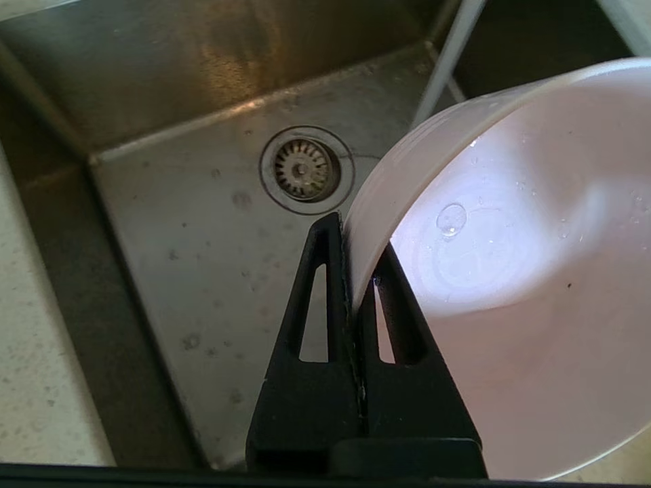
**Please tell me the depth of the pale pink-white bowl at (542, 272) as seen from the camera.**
17.2 cm

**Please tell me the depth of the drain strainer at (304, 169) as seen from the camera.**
53.3 cm

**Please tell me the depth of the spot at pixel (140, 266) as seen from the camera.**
46.6 cm

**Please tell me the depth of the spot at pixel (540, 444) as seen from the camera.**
14.7 cm

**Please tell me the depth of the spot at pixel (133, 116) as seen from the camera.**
42.2 cm

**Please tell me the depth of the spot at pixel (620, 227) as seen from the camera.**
15.8 cm

